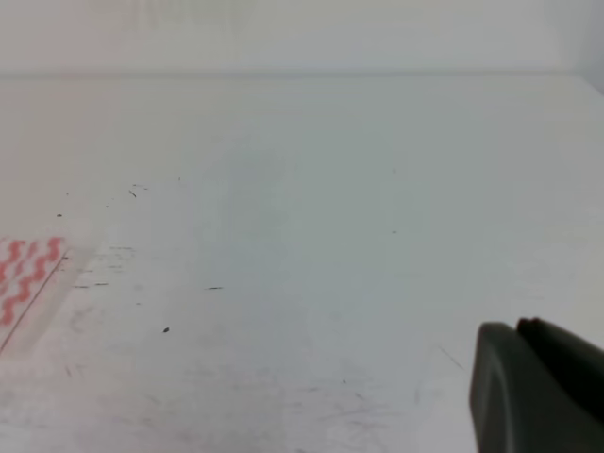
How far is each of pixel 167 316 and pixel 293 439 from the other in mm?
119

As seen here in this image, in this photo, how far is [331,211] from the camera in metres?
0.463

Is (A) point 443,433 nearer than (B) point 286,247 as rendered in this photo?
Yes

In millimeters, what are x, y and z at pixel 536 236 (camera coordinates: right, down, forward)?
(183, -5, 433)

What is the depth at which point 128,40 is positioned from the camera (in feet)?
2.344

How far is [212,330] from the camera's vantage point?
0.348 meters

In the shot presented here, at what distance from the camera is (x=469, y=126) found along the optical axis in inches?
23.49

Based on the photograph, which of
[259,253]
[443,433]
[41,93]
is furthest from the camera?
[41,93]

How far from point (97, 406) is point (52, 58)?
1.859 feet

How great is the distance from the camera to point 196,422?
0.961 feet

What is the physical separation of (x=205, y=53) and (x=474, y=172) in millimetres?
385

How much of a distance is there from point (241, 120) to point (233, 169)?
0.372 ft

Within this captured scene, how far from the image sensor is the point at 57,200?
0.478m

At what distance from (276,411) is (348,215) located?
0.200 meters

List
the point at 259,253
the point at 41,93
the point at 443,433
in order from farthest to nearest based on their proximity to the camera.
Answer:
the point at 41,93 > the point at 259,253 > the point at 443,433

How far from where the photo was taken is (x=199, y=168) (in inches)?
20.67

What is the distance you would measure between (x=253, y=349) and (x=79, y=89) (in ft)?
1.616

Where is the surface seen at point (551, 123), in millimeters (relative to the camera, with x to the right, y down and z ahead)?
(269, -124, 600)

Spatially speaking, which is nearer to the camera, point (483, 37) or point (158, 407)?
point (158, 407)

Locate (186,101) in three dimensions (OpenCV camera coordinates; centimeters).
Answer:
(-12.1, -16.3, 66.2)

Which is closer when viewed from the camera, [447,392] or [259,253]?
[447,392]

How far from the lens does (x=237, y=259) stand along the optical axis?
410 mm

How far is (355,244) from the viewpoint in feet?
1.392
